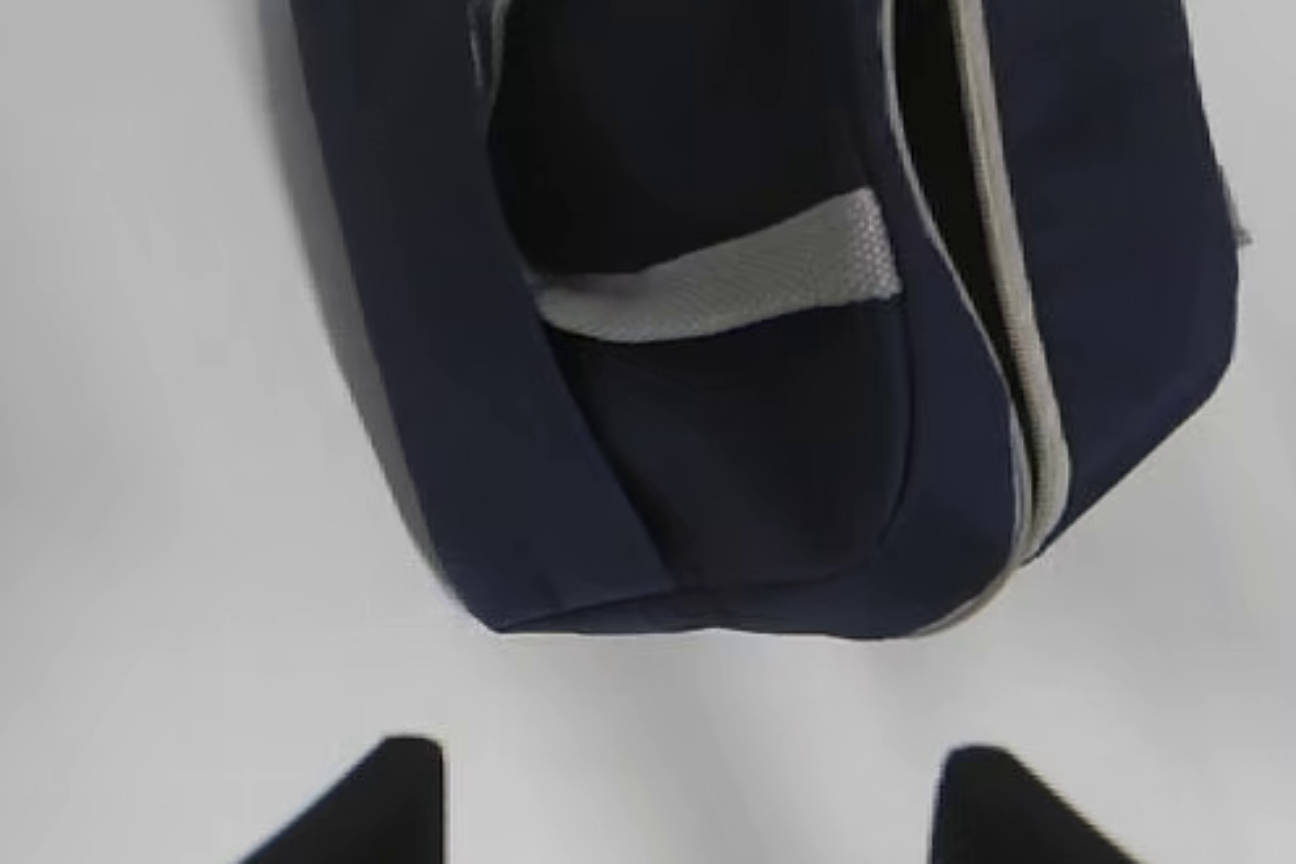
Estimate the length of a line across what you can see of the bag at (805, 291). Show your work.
Actual size: about 24.2 cm
Endpoints: (360, 291), (1234, 291)
Apparent size = 1234 - 360 = 874 px
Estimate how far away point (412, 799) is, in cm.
10.2
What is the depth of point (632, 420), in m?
0.305
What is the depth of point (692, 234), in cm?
27.7
